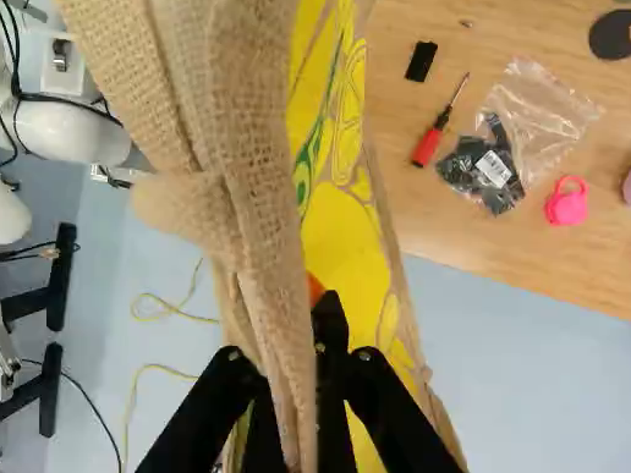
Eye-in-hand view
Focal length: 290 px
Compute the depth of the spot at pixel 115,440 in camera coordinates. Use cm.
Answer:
~150.9 centimetres.
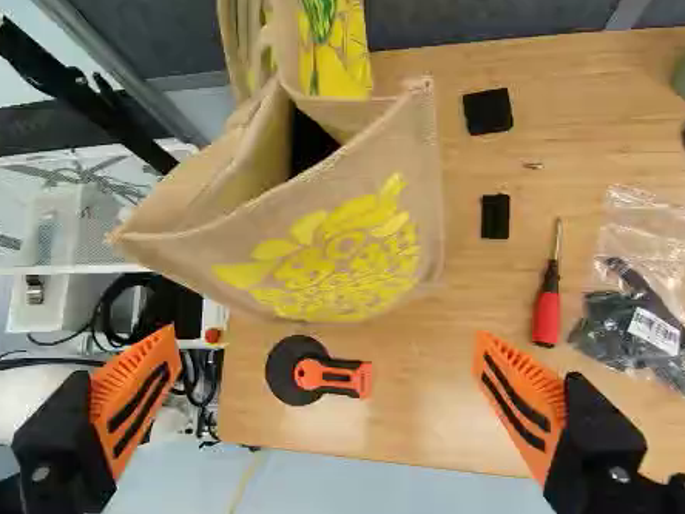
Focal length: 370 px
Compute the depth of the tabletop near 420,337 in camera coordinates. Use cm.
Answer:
~49.9 centimetres.
